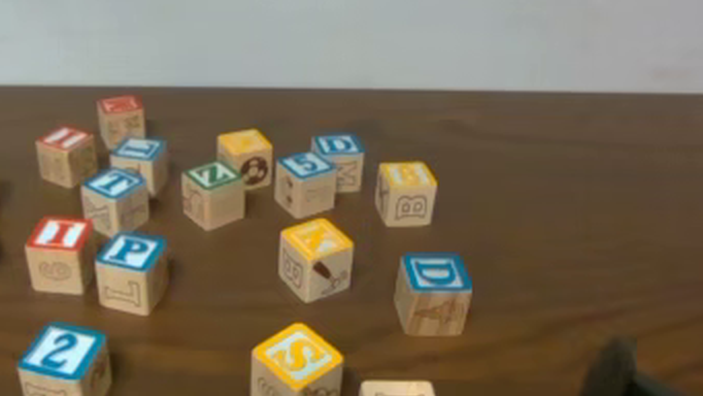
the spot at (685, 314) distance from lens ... 15 inches
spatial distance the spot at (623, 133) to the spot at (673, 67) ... 5 inches
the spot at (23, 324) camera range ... 13 inches
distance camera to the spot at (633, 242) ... 17 inches
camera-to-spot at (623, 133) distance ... 23 inches
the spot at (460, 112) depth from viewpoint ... 23 inches
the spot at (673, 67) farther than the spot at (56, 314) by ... 13 inches
